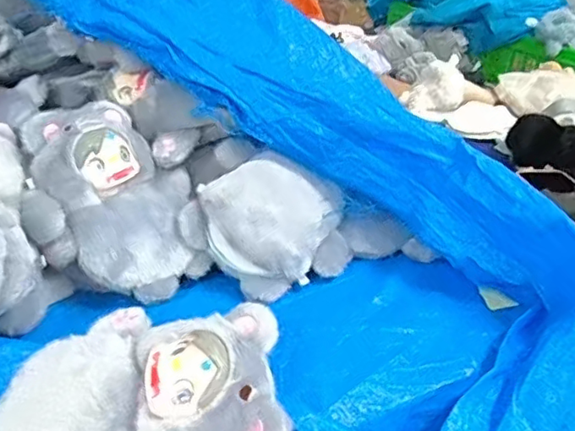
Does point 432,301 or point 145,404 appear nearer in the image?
point 145,404

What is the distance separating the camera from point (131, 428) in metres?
0.366

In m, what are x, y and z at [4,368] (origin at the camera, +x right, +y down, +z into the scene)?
(-0.217, 0.117, 0.431)

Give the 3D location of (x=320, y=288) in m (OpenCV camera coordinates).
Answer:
(0.033, 0.073, 0.562)

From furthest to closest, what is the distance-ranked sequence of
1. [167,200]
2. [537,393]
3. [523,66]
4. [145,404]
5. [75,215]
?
[523,66], [167,200], [75,215], [537,393], [145,404]

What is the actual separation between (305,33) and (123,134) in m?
0.300

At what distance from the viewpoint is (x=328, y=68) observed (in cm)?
71.0

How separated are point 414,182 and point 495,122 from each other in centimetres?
52.5

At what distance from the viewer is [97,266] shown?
504 mm

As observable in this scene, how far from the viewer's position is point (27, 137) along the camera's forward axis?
512 millimetres

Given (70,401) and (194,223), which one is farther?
(194,223)

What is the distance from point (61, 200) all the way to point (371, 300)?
304mm

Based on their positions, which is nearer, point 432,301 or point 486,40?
point 432,301

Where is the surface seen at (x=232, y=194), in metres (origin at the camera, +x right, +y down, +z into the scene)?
(-0.054, -0.020, 0.547)

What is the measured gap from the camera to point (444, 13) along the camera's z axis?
1.246 metres

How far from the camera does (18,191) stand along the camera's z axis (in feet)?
1.653

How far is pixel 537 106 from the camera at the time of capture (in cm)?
98.3

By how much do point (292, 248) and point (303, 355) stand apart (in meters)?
0.110

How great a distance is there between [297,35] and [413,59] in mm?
542

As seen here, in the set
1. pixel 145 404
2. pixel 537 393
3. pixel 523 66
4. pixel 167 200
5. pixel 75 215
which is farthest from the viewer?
pixel 523 66

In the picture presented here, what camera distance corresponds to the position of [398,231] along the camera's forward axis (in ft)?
2.008

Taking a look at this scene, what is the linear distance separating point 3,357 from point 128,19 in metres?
0.342

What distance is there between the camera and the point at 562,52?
3.661 feet
